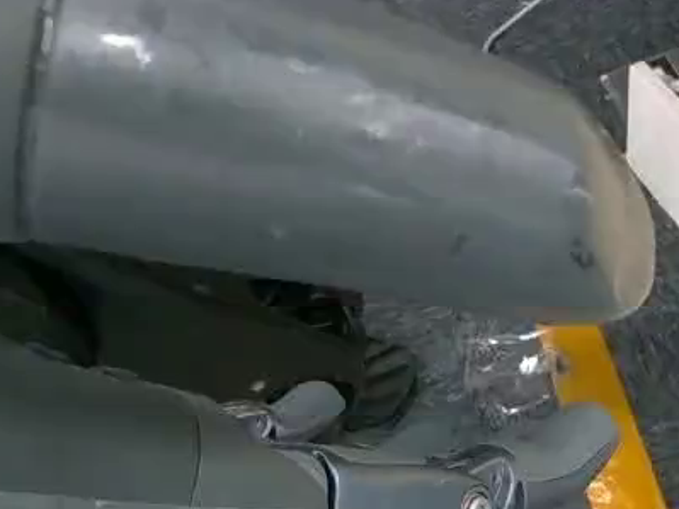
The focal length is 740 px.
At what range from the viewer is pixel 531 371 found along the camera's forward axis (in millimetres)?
706

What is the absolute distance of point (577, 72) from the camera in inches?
36.03

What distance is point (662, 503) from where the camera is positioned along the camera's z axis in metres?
0.596

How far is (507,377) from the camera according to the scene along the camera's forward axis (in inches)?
27.99

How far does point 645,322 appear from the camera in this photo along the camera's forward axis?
69.4cm

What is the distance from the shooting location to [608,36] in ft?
3.065

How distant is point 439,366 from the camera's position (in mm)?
744

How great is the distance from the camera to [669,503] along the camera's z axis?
594 millimetres

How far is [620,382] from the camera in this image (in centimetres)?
66.9
